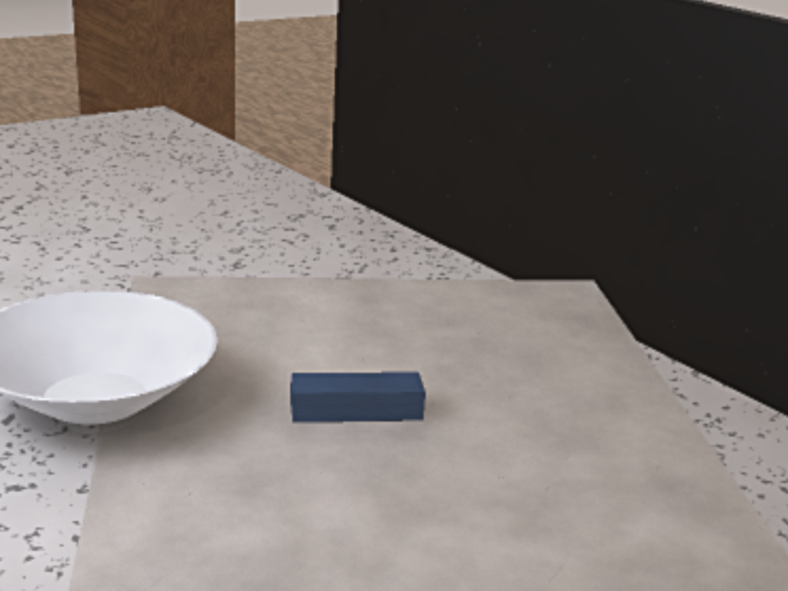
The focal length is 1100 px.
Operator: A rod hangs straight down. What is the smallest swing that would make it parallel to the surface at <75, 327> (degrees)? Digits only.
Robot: 48
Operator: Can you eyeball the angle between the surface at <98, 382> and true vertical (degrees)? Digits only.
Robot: 89
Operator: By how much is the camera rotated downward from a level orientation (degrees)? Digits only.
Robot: 24
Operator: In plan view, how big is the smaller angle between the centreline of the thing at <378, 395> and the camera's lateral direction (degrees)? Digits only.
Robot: 8
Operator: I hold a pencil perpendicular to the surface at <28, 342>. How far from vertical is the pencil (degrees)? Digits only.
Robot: 42
